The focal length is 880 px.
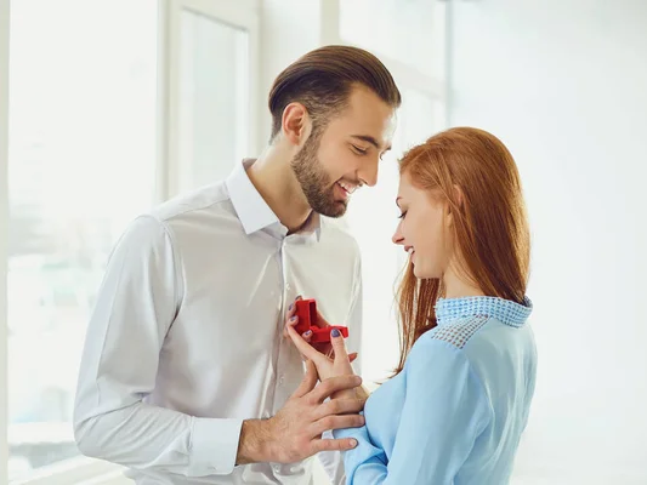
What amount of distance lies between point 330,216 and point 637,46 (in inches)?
140

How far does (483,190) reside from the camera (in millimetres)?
1373

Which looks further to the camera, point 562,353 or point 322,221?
point 562,353

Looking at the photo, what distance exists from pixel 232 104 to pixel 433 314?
166 cm

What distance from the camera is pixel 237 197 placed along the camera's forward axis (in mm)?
1729

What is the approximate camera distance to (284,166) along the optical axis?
1772 millimetres

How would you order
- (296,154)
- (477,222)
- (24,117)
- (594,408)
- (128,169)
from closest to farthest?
(477,222) < (296,154) < (24,117) < (128,169) < (594,408)

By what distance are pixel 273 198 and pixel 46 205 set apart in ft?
2.56

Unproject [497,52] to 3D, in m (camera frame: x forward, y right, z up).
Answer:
(5.17, 1.02, 1.12)

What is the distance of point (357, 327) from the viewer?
207 cm

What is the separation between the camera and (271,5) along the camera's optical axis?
3286 millimetres

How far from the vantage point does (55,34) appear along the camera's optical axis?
2.28m

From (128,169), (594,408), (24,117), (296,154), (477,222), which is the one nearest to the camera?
(477,222)

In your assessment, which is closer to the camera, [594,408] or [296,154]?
[296,154]

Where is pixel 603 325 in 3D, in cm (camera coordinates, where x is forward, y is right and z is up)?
(479, 153, -45)

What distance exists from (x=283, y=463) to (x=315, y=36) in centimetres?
194

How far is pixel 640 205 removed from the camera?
472cm

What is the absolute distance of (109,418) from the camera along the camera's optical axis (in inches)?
60.3

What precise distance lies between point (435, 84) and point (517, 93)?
18.8 inches

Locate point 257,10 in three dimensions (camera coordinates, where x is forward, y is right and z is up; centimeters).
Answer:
(328, -25, 87)

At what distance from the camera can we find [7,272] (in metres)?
2.05

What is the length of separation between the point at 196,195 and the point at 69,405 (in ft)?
3.07

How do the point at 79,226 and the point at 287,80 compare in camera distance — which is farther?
the point at 79,226
